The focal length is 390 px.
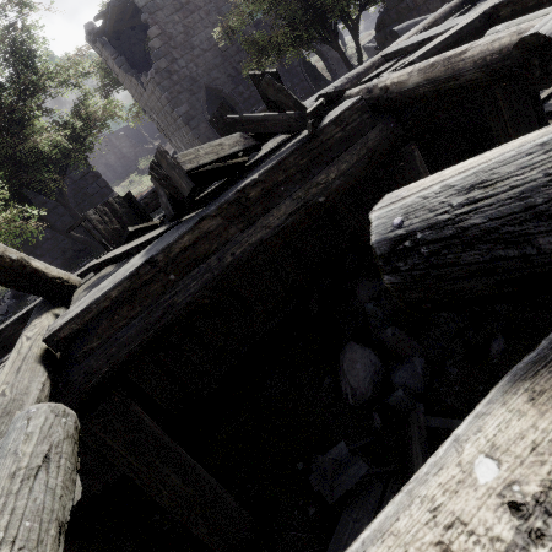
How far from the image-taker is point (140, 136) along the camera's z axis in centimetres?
5927

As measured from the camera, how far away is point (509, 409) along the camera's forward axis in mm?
824

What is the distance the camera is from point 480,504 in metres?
0.73

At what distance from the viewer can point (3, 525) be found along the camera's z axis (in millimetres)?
1703

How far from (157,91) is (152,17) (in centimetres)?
314

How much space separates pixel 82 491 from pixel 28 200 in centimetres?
966

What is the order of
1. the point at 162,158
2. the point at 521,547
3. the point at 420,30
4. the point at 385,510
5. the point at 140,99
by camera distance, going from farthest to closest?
the point at 140,99
the point at 420,30
the point at 162,158
the point at 385,510
the point at 521,547

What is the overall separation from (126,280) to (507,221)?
3.72m

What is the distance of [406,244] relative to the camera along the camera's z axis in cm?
111

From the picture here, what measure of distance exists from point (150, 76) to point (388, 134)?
17.1 meters

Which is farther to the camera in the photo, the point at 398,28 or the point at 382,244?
the point at 398,28

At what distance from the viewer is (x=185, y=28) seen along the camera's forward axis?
18.4 metres

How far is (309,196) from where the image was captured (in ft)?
14.7

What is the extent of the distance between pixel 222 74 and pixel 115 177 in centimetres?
3562

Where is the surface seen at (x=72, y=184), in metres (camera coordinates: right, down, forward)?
(-9.01, -4.16, 17.87)

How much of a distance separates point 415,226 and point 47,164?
13872mm

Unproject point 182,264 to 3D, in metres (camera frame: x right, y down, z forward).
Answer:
(-0.98, -0.14, 4.20)

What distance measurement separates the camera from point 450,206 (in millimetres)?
1032

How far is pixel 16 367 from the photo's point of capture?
12.0ft

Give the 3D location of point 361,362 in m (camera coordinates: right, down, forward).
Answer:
(1.36, 1.34, 6.21)

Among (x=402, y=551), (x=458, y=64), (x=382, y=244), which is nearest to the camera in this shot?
(x=402, y=551)

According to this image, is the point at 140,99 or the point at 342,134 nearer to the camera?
the point at 342,134

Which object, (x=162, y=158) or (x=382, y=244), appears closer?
(x=382, y=244)
